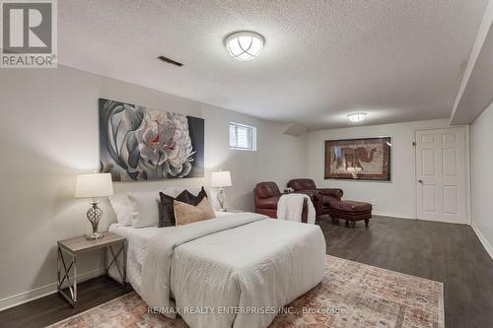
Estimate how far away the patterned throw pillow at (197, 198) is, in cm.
317.9
